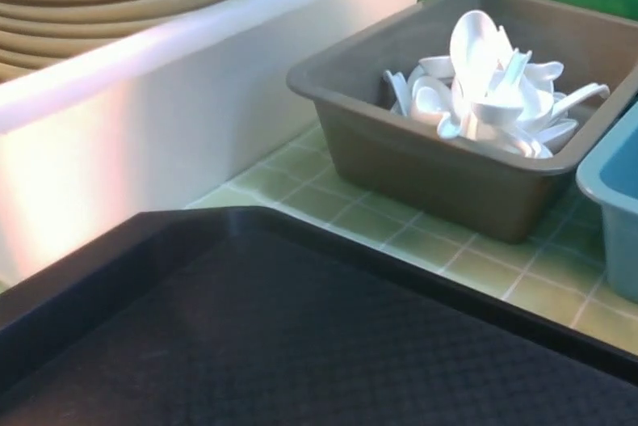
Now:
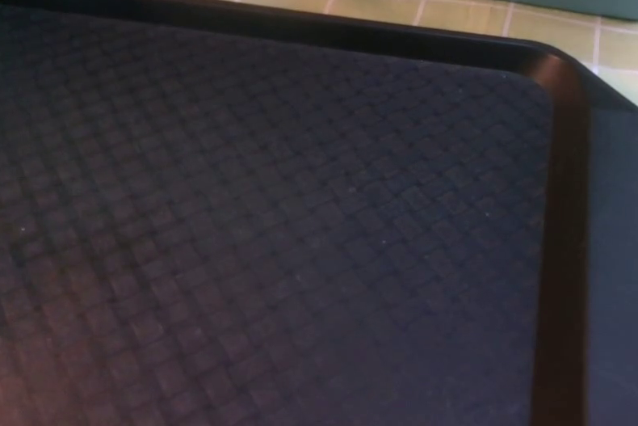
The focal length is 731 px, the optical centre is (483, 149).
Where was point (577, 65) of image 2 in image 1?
out of view
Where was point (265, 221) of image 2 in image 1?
out of view
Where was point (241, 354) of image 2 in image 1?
out of view
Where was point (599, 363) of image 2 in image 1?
out of view
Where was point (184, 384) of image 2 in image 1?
out of view
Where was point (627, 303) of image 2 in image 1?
out of view
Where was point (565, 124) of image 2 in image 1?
out of view
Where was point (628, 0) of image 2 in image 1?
out of view
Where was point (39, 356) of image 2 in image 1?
out of view
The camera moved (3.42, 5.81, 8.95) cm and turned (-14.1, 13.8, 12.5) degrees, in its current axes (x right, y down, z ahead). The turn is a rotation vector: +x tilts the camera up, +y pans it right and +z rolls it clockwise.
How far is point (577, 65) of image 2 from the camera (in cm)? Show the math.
Match in image 1: out of view, so can't triangulate
Depth by eye ≈ 31.4 cm
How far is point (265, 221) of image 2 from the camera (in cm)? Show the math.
Match in image 1: out of view, so can't triangulate
Depth by eye ≈ 26.4 cm
